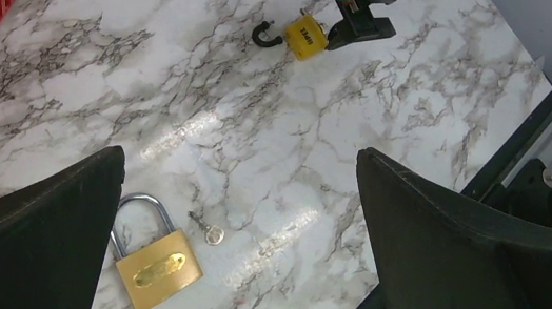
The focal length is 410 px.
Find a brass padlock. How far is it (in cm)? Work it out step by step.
Pixel: (163, 268)
Endpoints: (116, 262), (182, 231)
Size in the image = √((182 − 116)² + (262 − 231)²) = 73 px
Actual size ≈ 6.4 cm
Depth = focal length × actual size ÷ size in the image = 410 × 6.4 ÷ 73 = 35.9 cm
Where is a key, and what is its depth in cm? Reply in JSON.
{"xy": [213, 231], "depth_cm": 41.7}
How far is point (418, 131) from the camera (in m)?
0.557
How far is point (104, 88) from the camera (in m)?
0.419
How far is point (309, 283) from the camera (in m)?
0.438
